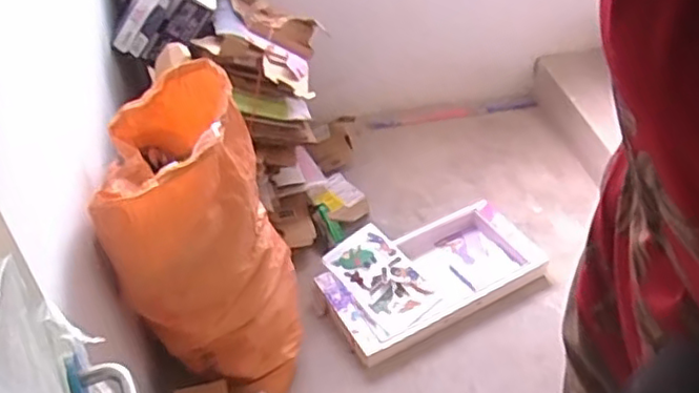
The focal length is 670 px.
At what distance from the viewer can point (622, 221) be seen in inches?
17.58

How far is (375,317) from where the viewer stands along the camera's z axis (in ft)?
6.685

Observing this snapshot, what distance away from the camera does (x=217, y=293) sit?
1.507 metres

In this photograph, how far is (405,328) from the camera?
1.989 meters

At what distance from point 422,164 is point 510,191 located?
348 mm

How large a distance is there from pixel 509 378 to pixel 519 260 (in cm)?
42.9

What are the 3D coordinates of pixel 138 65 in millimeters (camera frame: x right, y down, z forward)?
(-640, -397, 2021)

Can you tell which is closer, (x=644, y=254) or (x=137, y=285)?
(x=644, y=254)

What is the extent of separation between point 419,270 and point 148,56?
3.559ft

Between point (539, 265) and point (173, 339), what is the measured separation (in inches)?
46.08

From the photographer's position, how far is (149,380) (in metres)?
1.622

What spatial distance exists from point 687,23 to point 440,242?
2.085m

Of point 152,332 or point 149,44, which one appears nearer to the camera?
point 152,332

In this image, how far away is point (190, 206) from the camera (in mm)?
1372

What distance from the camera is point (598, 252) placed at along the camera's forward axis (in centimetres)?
52.2

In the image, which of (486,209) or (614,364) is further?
(486,209)

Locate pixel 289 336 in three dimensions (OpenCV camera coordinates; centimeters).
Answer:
(-16.5, 38.5, 184.6)

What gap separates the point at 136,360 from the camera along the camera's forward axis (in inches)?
62.40

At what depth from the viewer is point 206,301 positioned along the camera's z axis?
4.967ft

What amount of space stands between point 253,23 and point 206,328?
1.017 metres

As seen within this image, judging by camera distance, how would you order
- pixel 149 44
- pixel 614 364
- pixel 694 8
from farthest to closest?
pixel 149 44 → pixel 614 364 → pixel 694 8

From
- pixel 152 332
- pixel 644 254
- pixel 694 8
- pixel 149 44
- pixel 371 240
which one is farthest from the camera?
pixel 371 240

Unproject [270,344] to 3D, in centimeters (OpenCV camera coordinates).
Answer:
(-21.1, 39.4, 179.6)
